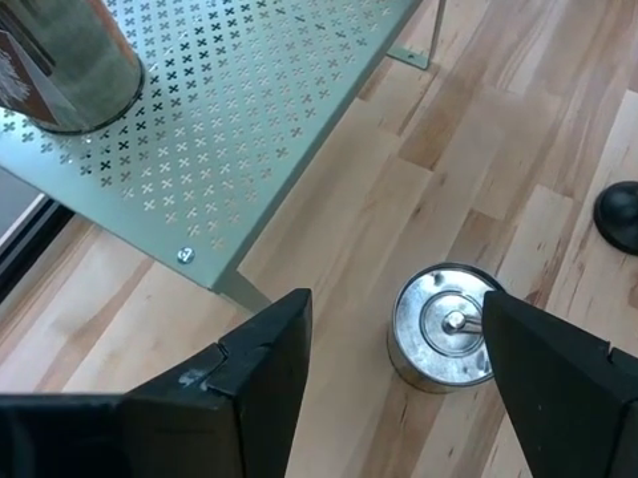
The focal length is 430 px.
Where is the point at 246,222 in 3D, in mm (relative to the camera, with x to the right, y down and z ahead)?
(-39, -9, 240)

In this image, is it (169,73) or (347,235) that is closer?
(169,73)

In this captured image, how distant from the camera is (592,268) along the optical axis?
34.0 centimetres

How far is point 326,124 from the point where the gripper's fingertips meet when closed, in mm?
179

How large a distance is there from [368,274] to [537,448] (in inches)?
11.25

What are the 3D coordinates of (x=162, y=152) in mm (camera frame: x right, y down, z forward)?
(-92, -52, 266)

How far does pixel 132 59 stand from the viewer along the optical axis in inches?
10.88

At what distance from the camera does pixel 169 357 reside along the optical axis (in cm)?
35.5

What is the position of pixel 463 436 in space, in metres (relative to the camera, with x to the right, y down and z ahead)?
(0.106, 0.145, 0.305)

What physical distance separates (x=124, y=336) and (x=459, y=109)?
368 mm

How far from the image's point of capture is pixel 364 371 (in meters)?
0.332

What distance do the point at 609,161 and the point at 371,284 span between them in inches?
9.96

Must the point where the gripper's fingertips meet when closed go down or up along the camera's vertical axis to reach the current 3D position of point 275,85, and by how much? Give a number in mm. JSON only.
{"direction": "up", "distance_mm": 117}

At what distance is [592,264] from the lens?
34.1 centimetres

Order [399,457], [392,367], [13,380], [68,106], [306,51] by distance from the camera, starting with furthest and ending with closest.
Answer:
[13,380] > [392,367] > [399,457] > [306,51] > [68,106]

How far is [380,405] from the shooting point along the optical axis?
321 millimetres

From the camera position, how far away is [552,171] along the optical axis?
0.379 meters

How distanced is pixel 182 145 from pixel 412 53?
295mm

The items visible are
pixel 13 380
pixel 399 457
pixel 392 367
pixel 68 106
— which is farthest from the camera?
pixel 13 380

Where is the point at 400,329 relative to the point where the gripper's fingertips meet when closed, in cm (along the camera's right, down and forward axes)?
(2.9, 3.5, 14.8)

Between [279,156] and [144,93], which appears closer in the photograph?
[279,156]

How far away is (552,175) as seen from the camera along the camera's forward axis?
37.8cm

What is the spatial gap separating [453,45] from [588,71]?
0.141 m

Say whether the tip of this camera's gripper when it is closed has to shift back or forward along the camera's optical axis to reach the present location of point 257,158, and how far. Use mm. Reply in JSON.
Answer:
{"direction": "forward", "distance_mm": 148}

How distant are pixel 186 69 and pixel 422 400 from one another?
0.939ft

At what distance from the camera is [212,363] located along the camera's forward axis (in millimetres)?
70
